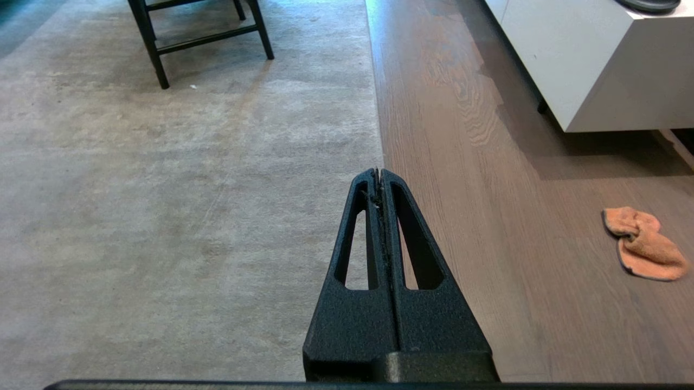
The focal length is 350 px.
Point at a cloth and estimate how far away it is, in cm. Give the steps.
Location: (642, 245)
Edges: (619, 207), (665, 281)
Span in pixels = sqrt((665 - 619)**2 + (281 - 207)**2) = 87 px
Real span ~ 19.6 cm
Depth = focal length * real span / span in pixels = 350 * 19.6 / 87 = 78.9 cm
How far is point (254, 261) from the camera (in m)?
0.831
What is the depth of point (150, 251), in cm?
85.0
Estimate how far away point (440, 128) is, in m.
1.094
